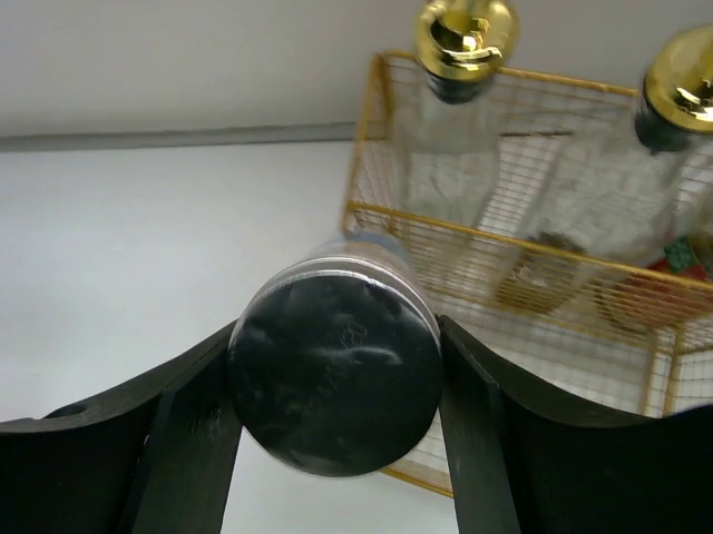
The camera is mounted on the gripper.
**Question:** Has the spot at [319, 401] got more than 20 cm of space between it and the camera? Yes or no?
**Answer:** No

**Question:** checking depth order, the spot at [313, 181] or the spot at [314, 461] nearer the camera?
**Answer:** The closer one is the spot at [314, 461].

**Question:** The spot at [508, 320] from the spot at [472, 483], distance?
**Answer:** Estimated: 32.8 cm.

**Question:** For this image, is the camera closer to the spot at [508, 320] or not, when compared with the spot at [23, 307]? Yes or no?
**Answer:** Yes

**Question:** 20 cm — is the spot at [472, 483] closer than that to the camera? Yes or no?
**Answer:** Yes

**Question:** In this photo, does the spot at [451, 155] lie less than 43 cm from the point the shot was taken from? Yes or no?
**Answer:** Yes

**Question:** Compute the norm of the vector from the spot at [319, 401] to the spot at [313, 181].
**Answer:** About 39.6 cm, straight-line.

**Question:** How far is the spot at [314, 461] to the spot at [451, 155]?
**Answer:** My estimate is 16.6 cm.

